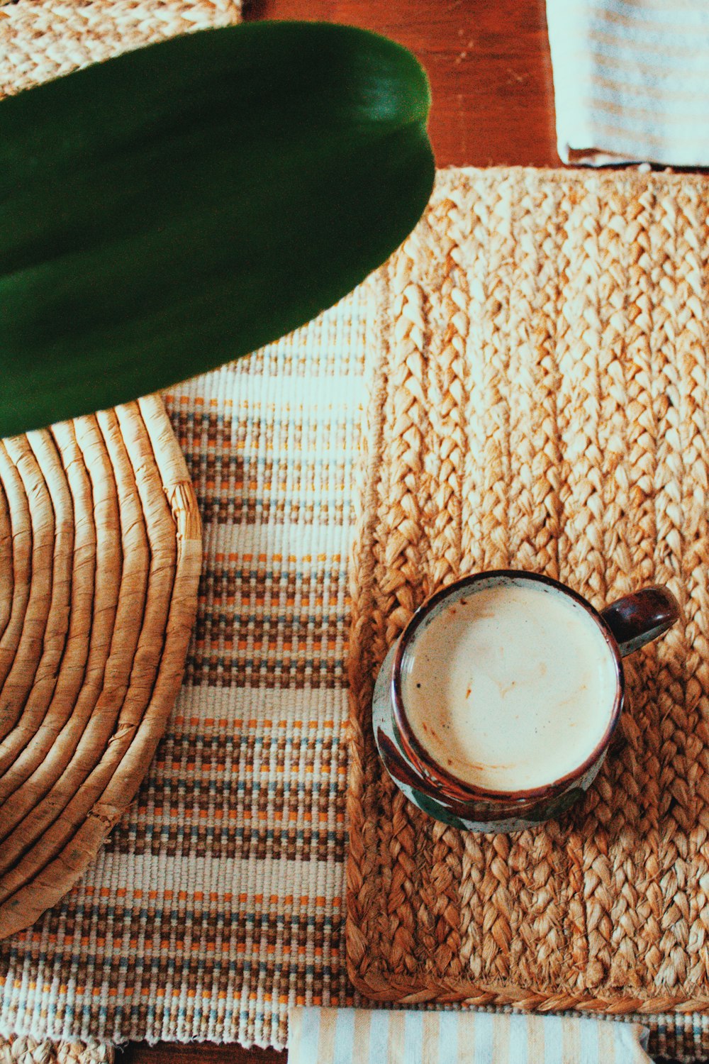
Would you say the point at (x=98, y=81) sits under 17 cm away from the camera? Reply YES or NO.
NO.
